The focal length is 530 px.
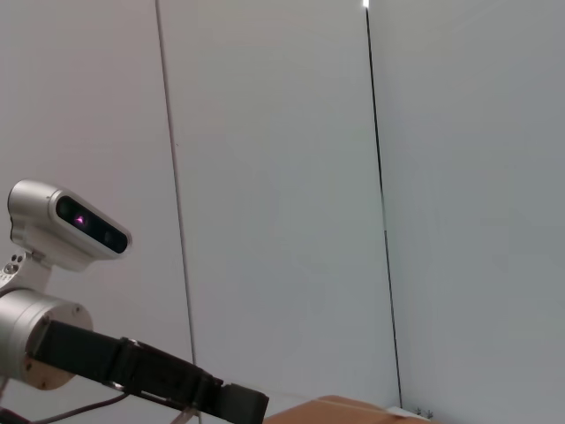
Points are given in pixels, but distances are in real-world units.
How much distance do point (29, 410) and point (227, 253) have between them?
0.34m

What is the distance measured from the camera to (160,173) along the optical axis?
792 mm

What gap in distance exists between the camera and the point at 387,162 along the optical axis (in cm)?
106.3

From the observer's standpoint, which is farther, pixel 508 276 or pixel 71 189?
pixel 508 276

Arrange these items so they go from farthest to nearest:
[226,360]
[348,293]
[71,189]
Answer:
[348,293]
[226,360]
[71,189]

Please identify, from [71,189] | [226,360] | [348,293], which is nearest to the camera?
[71,189]

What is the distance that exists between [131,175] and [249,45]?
0.30 meters

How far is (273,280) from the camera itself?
905 millimetres

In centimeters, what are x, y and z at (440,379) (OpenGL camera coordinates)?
(27.7, -30.4, -98.7)

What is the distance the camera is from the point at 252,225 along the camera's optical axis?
0.88 metres

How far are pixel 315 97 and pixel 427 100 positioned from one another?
0.667 ft

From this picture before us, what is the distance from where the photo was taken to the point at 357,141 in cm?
102.3

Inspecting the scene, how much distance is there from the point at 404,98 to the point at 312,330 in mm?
467

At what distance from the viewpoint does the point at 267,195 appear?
2.955 feet

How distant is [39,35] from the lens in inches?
27.53

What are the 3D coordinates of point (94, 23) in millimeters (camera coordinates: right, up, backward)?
(-267, 260, -740)

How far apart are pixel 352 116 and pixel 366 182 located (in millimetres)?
130

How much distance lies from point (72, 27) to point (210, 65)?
206 millimetres

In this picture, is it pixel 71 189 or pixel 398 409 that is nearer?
pixel 71 189

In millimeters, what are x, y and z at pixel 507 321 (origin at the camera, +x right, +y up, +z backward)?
(349, -172, -860)

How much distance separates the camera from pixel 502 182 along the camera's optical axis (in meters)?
0.86

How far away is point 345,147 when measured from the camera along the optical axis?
1006 millimetres

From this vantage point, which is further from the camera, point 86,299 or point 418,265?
point 418,265
